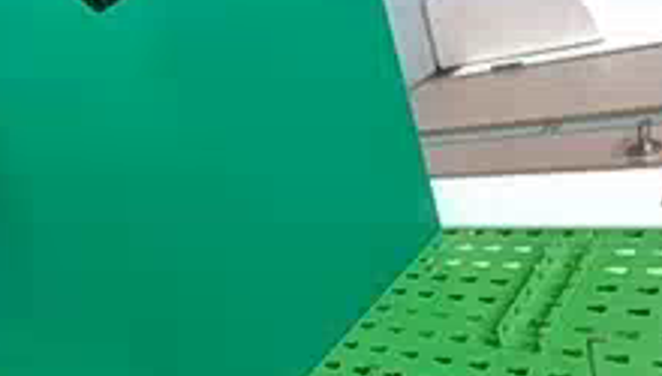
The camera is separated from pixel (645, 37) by 2.35 m.
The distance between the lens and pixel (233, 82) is 0.84 m.
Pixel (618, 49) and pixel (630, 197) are 1.02 m apart.
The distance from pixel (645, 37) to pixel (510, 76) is 0.44 m.
